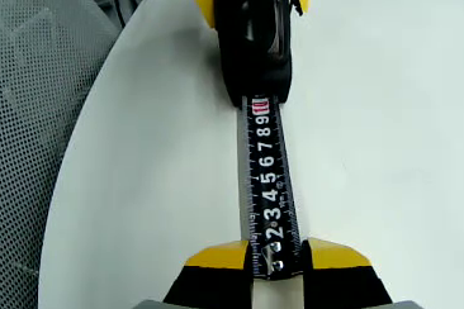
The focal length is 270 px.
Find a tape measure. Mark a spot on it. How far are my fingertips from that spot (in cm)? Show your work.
Where the fingertips would meet: pixel (277, 238), depth ≈ 12.5 cm
Tape measure: pixel (275, 242), depth ≈ 11.1 cm
Ahead = object depth − fingertip depth = 11.1 − 12.5 = -1.4 cm
Right of the fingertips ≈ -0.1 cm
Down from the fingertips ≈ -0.5 cm
Straight-line distance = √(ahead² + right² + down²) = √((-1.4)² + (-0.1)² + (-0.5)²) = 1.5 cm
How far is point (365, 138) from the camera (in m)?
0.164
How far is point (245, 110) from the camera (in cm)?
16.3
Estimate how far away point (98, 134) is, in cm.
17.0
